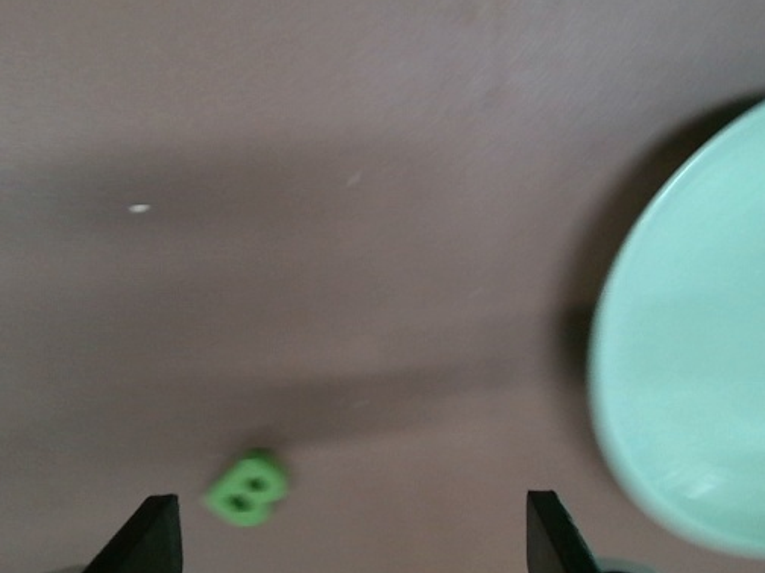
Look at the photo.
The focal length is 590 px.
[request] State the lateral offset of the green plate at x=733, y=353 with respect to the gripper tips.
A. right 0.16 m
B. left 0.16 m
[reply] A. right 0.16 m
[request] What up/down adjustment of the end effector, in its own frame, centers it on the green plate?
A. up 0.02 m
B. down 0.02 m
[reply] A. up 0.02 m
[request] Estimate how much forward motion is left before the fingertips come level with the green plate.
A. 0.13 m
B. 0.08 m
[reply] B. 0.08 m
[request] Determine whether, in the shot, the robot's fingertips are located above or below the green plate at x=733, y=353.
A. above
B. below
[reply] B. below
